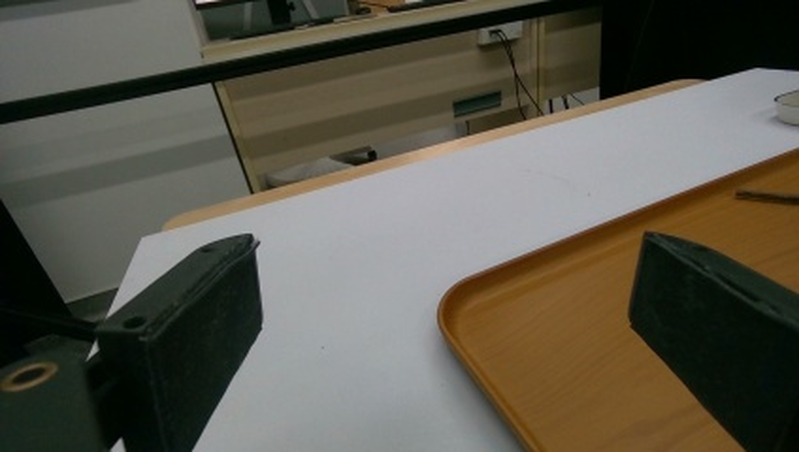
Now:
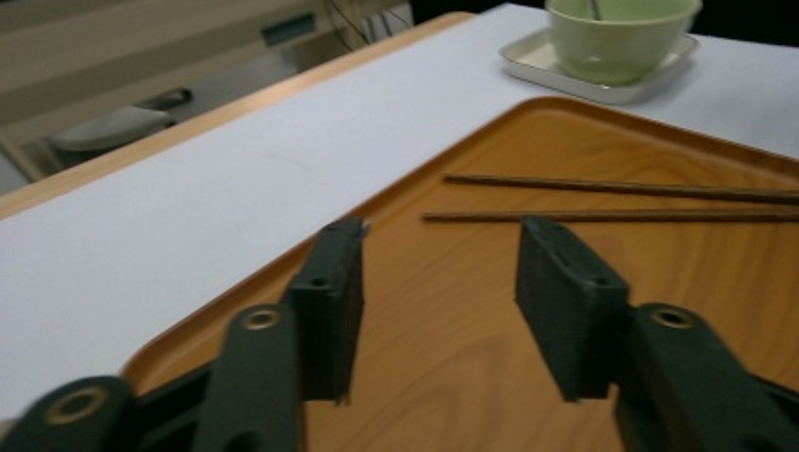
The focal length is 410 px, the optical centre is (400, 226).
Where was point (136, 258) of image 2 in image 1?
[421, 228]
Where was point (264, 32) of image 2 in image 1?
[454, 105]
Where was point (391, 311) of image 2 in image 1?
hidden
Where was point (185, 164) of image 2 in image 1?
[444, 170]
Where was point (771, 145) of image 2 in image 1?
out of view
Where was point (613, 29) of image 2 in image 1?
out of view
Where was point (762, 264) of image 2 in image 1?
out of view
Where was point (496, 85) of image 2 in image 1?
[767, 130]
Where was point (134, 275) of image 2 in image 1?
[423, 239]
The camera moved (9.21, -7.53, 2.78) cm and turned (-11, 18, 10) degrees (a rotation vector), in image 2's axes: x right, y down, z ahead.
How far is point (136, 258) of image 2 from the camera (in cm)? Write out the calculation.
In image 1: (421, 228)
Lens distortion: small
Corrected for the turn = (421, 228) rotated by (11, -18, -10) degrees = (282, 155)
Shift in x = 282 - 136 = 146 px
Pixels from centre = 282 - 400 = -118 px
Depth = (focal length × move right - pixels from centre × move ahead) / shift = (410 × 9.21 - (-118) × 2.78) / 146 = (3776.1 - (-328.04)) / 146 = 4104.14 / 146 = 28.1 cm
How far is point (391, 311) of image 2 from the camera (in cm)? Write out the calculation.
In image 1: hidden, so can't triangulate
Estimated depth ≈ 22.0 cm
